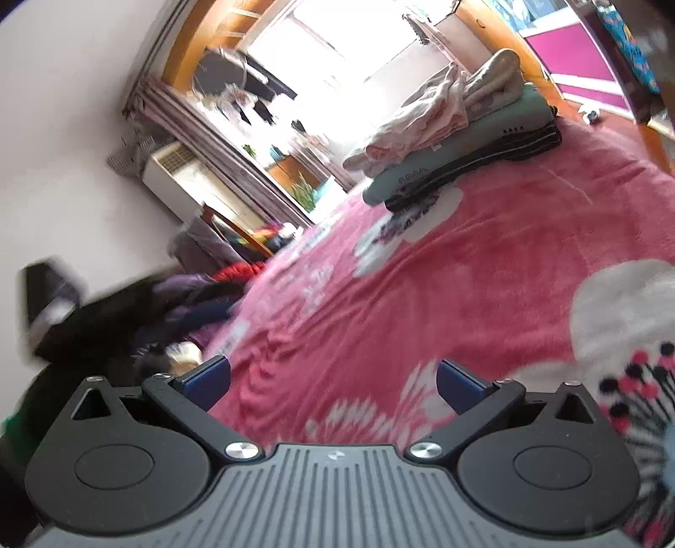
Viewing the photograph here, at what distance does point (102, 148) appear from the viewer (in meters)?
1.942

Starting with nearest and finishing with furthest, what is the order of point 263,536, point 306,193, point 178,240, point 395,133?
point 263,536, point 395,133, point 178,240, point 306,193

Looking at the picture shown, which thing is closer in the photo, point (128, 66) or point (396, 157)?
point (396, 157)

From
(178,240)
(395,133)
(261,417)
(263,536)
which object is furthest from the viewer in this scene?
(178,240)

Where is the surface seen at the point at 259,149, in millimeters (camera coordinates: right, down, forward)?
(-705, -1280, 2692)

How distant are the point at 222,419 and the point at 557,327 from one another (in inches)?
16.71

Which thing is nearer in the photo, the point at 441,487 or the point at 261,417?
the point at 441,487

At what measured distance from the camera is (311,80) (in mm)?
2845

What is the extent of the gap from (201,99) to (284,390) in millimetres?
2956

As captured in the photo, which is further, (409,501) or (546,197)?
(546,197)

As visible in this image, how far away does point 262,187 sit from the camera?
7.582 ft

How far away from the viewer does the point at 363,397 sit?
0.723 feet

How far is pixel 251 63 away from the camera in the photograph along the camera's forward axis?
2.468 m

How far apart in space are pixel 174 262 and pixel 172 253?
546 millimetres

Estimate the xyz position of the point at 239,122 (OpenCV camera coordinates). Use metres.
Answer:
(-0.811, -1.395, 2.351)

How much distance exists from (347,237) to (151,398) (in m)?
0.555

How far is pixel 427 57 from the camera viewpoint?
239.2 centimetres

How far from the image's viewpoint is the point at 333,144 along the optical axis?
3.220m

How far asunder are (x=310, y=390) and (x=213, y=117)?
8.611 ft

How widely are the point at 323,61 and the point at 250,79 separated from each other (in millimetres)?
955

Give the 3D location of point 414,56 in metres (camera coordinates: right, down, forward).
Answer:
(0.785, -2.261, 2.420)

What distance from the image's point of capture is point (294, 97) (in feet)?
8.944

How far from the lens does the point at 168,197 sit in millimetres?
2083
